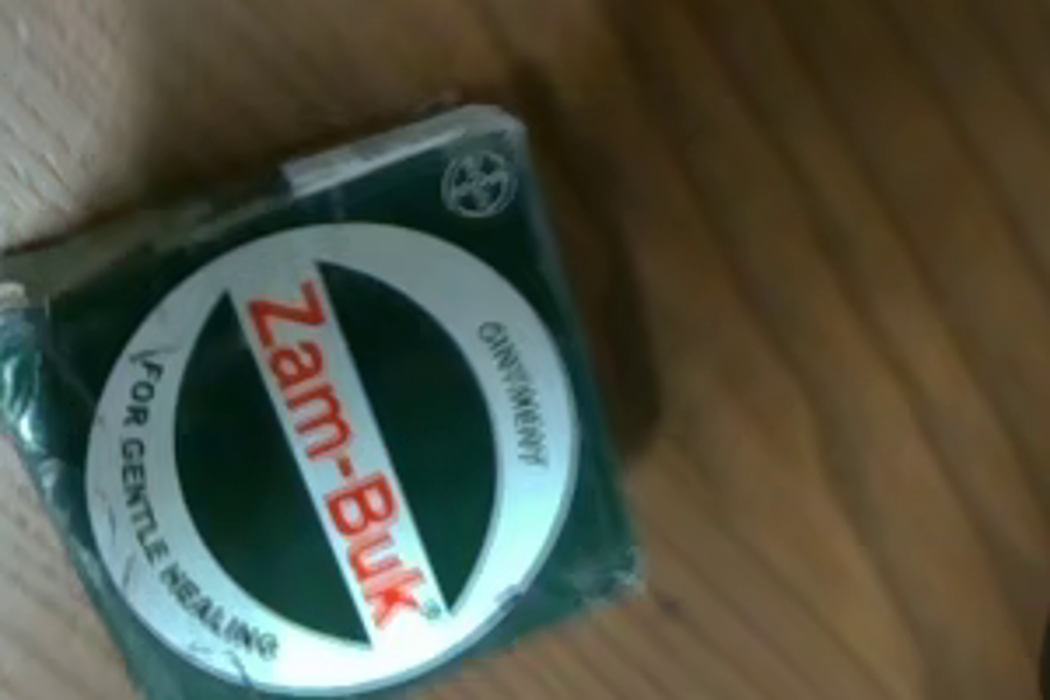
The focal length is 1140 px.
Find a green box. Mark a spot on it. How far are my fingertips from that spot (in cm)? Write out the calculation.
Where the fingertips would meet: pixel (449, 691), depth: about 9.5 cm
Green box: pixel (288, 372), depth: about 12.0 cm
Forward = object depth - fingertip depth = 12.0 - 9.5 = 2.5 cm
Right of the fingertips: about -1.7 cm
Down from the fingertips: about -2.5 cm
Straight-line distance = sqrt(forward^2 + right^2 + down^2) = sqrt(2.5^2 + (-1.7)^2 + (-2.5)^2) = 3.9 cm
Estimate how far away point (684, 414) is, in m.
0.169
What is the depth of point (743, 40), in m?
0.158
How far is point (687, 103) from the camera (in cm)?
15.8
